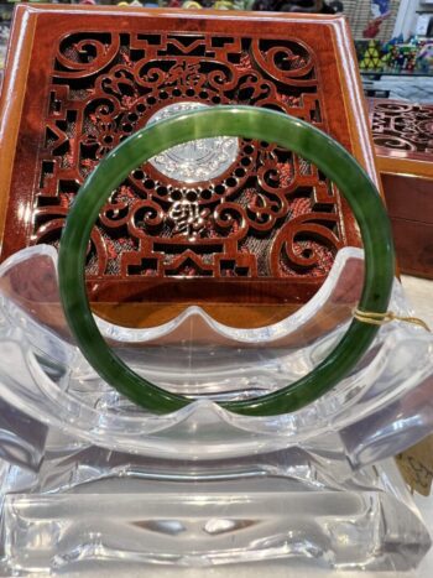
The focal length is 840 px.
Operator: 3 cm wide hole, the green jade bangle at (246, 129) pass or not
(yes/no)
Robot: No
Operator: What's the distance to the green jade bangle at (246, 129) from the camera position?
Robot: 17.5 cm
